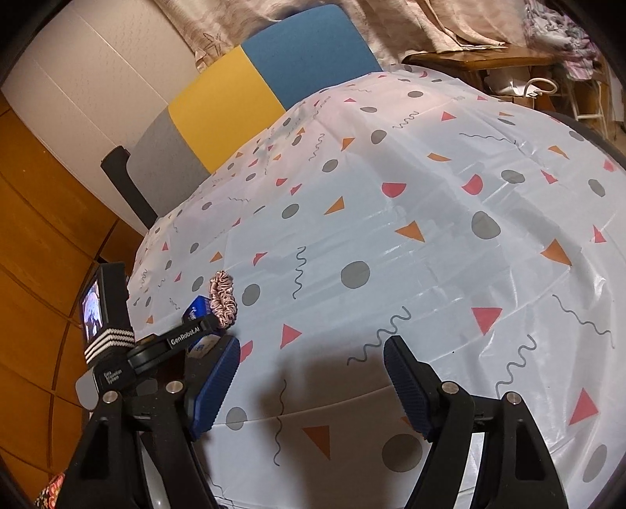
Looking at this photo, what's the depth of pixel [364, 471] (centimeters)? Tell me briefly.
It's 13.5 centimeters away.
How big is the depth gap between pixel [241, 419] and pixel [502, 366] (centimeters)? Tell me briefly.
Pixel [241, 419] is 8.3 centimeters farther back.
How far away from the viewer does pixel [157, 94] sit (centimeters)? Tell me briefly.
That's 72.3 centimeters.
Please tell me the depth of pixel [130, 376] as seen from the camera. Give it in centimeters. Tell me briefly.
I'd estimate 12.6 centimeters.
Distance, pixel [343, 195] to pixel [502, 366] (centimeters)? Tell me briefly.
About 27.2 centimeters apart.
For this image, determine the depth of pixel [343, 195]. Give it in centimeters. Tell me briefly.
Maybe 31.2 centimeters.
